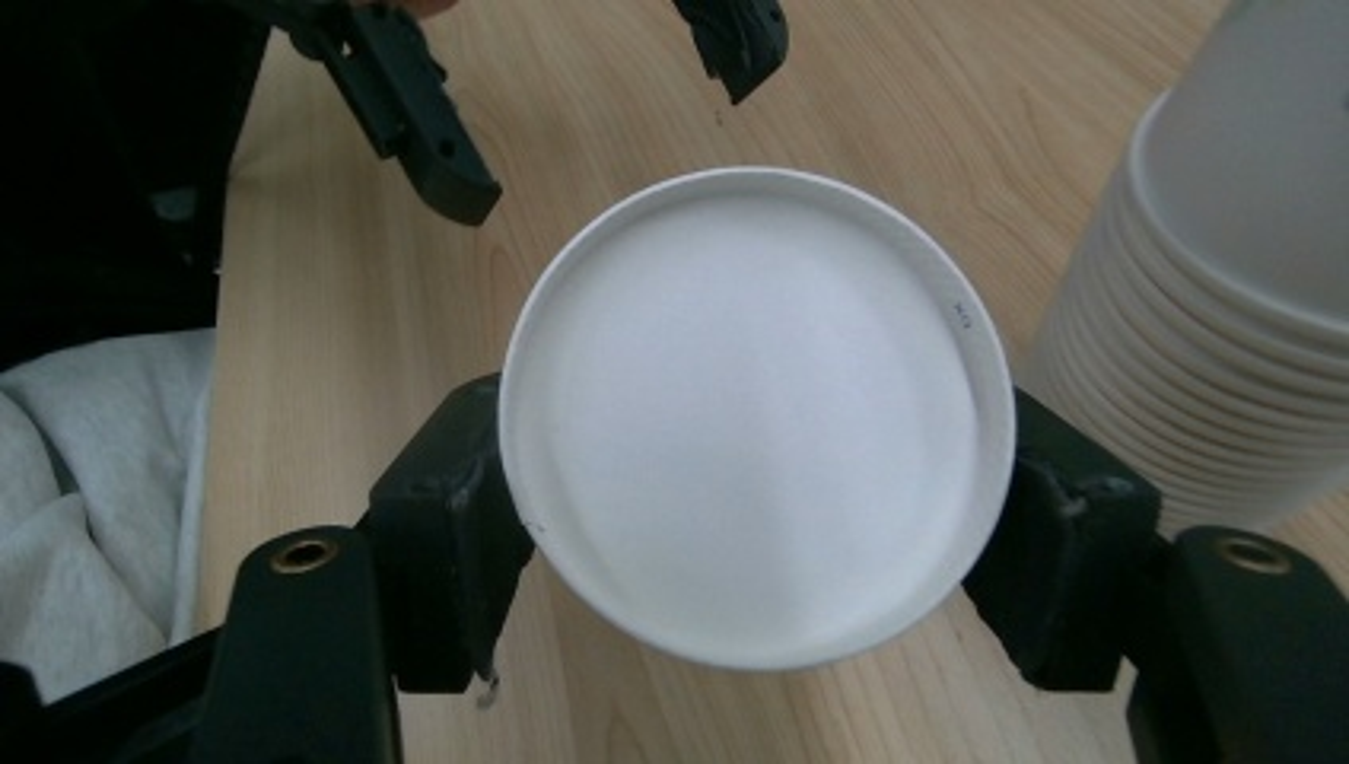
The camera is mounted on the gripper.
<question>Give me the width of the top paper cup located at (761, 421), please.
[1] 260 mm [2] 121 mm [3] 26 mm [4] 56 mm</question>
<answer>4</answer>
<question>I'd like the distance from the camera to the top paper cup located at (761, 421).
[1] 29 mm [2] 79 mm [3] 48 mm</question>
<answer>2</answer>
